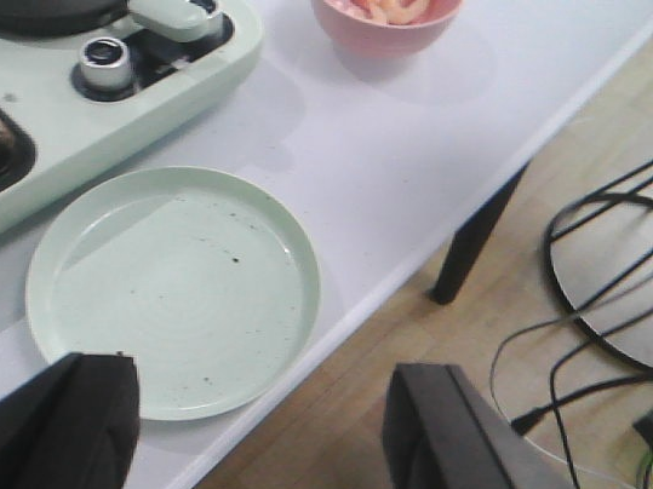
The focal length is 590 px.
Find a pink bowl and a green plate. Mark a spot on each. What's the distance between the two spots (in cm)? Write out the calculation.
Pink bowl: at (368, 39), depth: about 48.4 cm
Green plate: at (177, 269), depth: about 40.0 cm
Gap in the image plane: about 23.4 cm
Depth gap = 48.4 - 40.0 = 8.4 cm
Straight-line distance = sqrt(gap in the image plane^2 + depth gap^2) = sqrt(23.4^2 + 8.4^2) = 24.9 cm
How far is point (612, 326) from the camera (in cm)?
129.2
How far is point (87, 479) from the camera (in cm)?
8.2
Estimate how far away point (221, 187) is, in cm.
42.8
